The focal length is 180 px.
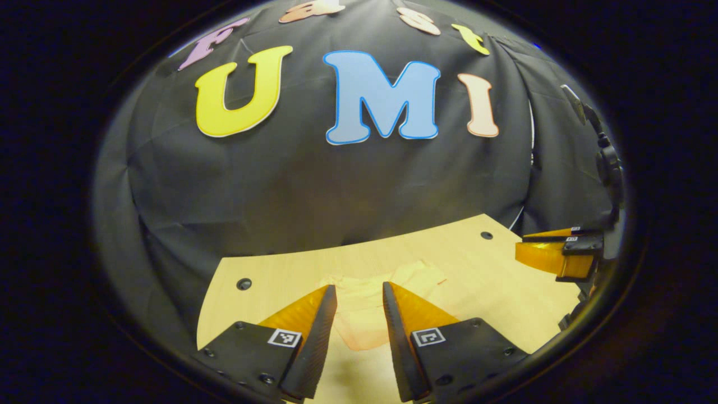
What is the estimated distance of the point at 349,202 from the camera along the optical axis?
1.798 ft

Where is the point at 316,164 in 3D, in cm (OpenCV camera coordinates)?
(-11.9, -13.4, 47.7)

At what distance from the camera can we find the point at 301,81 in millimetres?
361

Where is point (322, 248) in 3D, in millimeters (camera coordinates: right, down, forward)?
(-127, 165, 597)

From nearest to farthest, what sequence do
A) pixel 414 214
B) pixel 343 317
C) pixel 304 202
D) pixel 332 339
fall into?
pixel 332 339 < pixel 343 317 < pixel 304 202 < pixel 414 214

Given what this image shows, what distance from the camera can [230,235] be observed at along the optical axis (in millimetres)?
486

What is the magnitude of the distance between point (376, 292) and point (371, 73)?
0.664 m

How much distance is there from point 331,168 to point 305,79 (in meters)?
0.312

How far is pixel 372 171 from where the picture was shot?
52.2 cm

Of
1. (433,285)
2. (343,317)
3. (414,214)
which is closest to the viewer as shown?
(343,317)

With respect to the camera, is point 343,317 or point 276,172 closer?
point 343,317

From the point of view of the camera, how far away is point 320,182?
499mm

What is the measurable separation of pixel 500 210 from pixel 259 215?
1064 mm

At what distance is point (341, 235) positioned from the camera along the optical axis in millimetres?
591

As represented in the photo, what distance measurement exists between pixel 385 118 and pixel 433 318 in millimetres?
500

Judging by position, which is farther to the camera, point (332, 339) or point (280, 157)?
point (280, 157)

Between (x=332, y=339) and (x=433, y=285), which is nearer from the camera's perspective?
(x=332, y=339)

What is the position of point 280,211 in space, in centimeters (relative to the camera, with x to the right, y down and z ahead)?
(-23.6, 1.7, 50.2)

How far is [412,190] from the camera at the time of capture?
0.572 m

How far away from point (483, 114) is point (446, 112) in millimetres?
177

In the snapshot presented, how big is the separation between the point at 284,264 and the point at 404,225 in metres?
0.449

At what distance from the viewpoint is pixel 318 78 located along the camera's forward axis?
36.2cm

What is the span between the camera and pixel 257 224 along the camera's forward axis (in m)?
0.497
